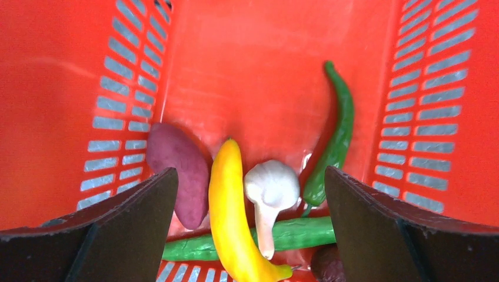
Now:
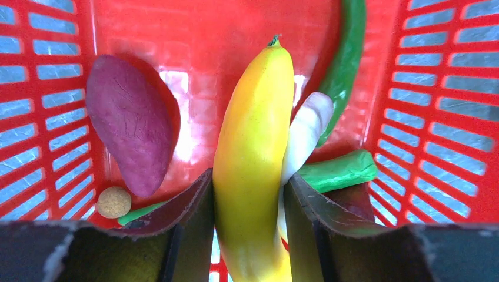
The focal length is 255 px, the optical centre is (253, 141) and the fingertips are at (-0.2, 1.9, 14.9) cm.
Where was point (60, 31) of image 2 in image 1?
[145, 101]
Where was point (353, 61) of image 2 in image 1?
[345, 142]
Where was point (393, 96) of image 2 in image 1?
[377, 171]
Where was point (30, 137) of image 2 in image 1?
[111, 167]
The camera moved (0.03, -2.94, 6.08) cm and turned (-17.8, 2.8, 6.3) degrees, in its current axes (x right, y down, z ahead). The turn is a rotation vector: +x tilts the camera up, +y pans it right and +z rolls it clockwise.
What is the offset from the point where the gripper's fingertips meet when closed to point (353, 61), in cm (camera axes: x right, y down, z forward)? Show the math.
Match in image 1: (345, 142)
Lens distortion: small
Corrected for the turn = (345, 142) rotated by (17.8, -2.8, -6.3) degrees = (331, 51)
Disparity in x = 331 - 353 = -22 px
Pixels from centre = 331 - 253 = 78 px
Depth = (focal length * move right - pixels from centre * move ahead) / disparity = (255 * 0.03 - 78 * 6.08) / (-22) = (7.65 - 474.24) / (-22) = -466.59 / (-22) = 21.2 cm
Right of the camera = (x - centre x) * depth / focal length = (353 - 253) * 21.2 / 255 = 8.3 cm
Down from the camera = (y - centre y) * depth / focal length = (61 - 141) * 21.2 / 255 = -6.7 cm
Offset = (right, down, depth) - fingertips = (8.3, -6.7, 21.2) - (-0.2, 1.9, 14.9) = (8.5, -8.6, 6.3) cm
Between the fingers? no
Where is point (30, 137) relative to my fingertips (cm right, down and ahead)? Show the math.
Match in image 1: (111, 167)
Lens distortion: small
Corrected for the turn = (111, 167) rotated by (17.8, -2.8, -6.3) degrees = (92, 104)
Disparity in x = 92 - 30 = 62 px
Pixels from centre = 92 - 253 = -161 px
Depth = (focal length * move right - pixels from centre * move ahead) / disparity = (255 * 0.03 - (-161) * 6.08) / 62 = (7.65 - (-978.88)) / 62 = 986.53 / 62 = 15.9 cm
Right of the camera: about -14.1 cm
Down from the camera: about -0.2 cm
Offset = (right, down, depth) - fingertips = (-14.1, -0.2, 15.9) - (-0.2, 1.9, 14.9) = (-13.9, -2.1, 1.0) cm
Between the fingers? no
